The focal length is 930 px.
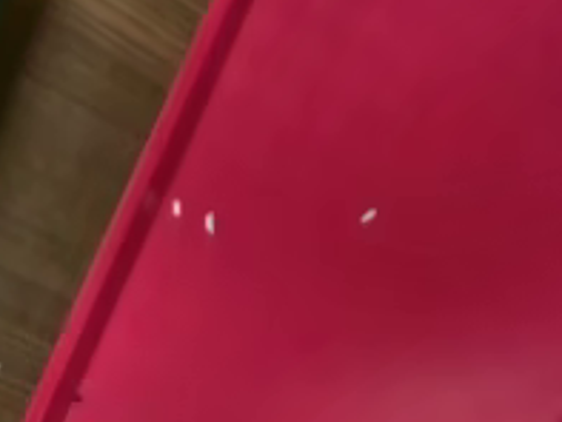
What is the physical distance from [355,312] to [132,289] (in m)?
0.07

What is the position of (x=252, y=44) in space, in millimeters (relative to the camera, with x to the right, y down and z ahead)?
(-10, -50, 290)

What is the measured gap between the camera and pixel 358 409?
304mm

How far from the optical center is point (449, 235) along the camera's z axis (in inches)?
12.60

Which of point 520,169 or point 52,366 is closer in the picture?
point 52,366

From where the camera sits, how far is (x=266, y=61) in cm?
29.2

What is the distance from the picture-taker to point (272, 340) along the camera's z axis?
29.1 cm

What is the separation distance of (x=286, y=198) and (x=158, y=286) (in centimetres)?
4.9

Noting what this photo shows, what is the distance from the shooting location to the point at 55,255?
263mm

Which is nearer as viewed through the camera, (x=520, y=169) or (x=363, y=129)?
(x=363, y=129)

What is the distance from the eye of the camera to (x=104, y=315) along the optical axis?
26.7cm

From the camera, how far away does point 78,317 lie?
0.26 m

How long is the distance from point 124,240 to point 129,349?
0.03 meters

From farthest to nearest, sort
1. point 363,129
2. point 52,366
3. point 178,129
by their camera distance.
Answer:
point 363,129
point 178,129
point 52,366

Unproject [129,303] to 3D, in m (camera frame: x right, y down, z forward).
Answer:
(-0.044, 0.027, 0.270)

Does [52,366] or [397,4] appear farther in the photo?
[397,4]

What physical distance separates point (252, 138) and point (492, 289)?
0.10 metres

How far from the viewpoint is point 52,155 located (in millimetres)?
263

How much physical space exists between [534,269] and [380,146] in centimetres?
7.1

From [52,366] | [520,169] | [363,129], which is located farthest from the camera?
[520,169]

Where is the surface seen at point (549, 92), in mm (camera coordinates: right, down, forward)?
(86, -38, 338)

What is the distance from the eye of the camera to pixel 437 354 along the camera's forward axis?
317 millimetres

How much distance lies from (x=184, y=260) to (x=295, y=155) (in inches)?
1.91
